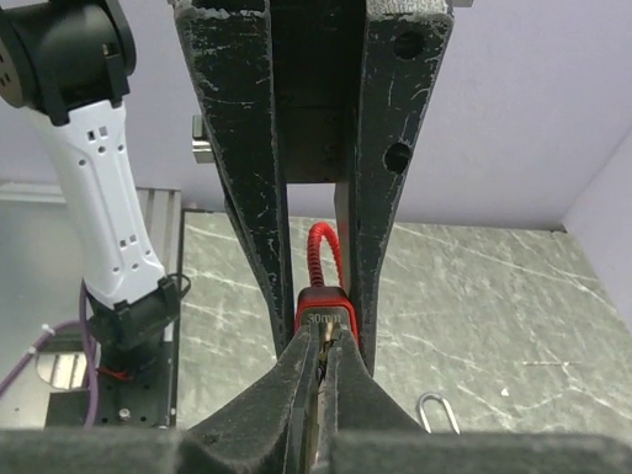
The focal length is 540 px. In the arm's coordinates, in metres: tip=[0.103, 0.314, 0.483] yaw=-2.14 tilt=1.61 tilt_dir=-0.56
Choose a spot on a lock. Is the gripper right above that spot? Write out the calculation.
Lock: at (323, 310)
Spot straight below the gripper: below the image
Offset right in the image ≈ -0.001 m
Offset up in the image ≈ 0.013 m
Image right, in the arm's axes = (cos(yaw), sin(yaw)) = (cos(-2.14), sin(-2.14)) = (-0.539, -0.842)
Image up, in the arm's axes = (-sin(yaw), cos(yaw)) = (0.842, -0.539)
Move = offset right * image right + offset up * image up = -0.001 * (-0.539, -0.842) + 0.013 * (0.842, -0.539) = (0.011, -0.006) m
Goal = tip + move = (0.103, 0.314) + (0.011, -0.006) = (0.114, 0.308) m
Length of the move = sqrt(0.011^2 + (-0.006)^2) = 0.013 m
Lined up (within 0.02 m)? 0.013 < 0.02, so yes
